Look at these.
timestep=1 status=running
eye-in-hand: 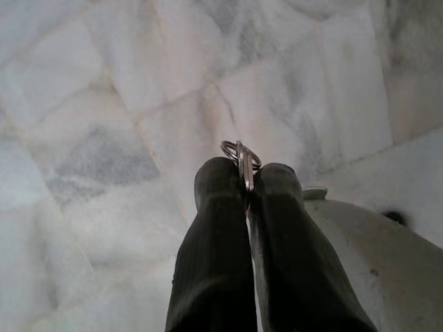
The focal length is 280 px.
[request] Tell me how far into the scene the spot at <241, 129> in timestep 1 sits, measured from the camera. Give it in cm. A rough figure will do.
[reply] 63
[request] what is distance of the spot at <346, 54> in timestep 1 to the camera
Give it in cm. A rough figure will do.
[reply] 61
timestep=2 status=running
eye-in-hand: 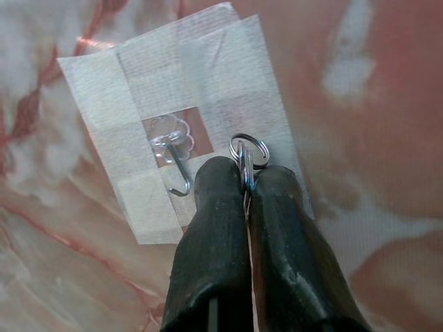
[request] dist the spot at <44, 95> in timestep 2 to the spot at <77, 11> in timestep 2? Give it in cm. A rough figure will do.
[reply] 5
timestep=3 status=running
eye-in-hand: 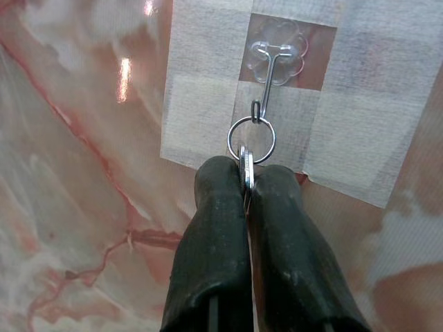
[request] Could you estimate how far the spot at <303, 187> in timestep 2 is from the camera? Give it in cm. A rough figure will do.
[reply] 11
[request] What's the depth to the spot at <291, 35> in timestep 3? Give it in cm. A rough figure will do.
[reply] 9
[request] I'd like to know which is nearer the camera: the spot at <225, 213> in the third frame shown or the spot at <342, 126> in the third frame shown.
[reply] spot at <225, 213> in the third frame shown
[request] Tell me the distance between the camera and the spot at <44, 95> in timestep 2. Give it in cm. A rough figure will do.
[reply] 13
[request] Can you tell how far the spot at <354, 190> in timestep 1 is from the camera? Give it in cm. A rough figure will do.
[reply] 63
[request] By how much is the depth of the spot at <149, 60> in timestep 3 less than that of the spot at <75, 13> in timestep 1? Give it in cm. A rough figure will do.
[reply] 52
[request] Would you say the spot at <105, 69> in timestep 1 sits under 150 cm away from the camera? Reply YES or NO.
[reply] YES.
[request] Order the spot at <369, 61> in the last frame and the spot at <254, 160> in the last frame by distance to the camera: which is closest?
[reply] spot at <369, 61> in the last frame
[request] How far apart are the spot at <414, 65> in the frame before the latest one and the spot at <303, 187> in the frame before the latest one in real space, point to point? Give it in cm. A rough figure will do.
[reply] 5
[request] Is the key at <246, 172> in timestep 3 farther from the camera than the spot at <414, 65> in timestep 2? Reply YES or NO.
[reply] YES.
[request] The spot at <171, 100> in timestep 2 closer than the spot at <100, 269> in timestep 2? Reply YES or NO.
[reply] YES.
